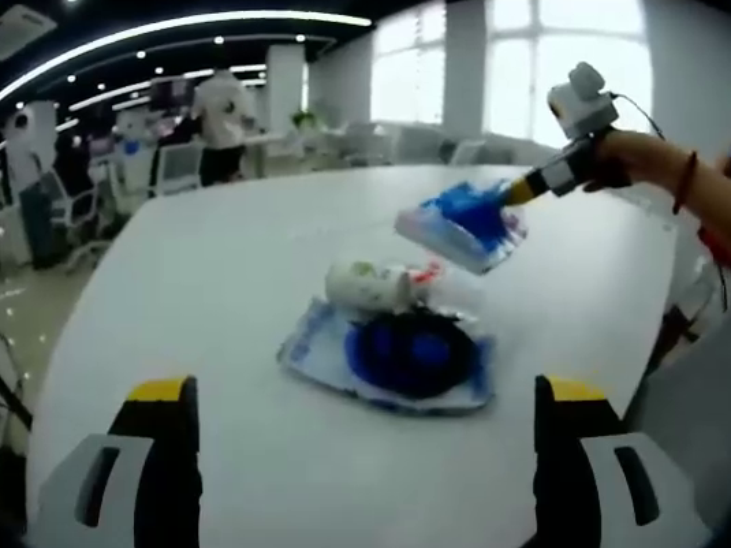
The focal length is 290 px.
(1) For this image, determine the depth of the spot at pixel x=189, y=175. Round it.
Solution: Approximately 2.0 meters.
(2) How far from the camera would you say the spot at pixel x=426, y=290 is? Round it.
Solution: Approximately 0.3 meters.
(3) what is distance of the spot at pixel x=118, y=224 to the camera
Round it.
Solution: Approximately 2.4 meters.
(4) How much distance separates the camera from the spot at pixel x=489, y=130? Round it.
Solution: Approximately 2.5 meters.
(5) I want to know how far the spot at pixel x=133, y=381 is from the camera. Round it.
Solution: Approximately 0.2 meters.
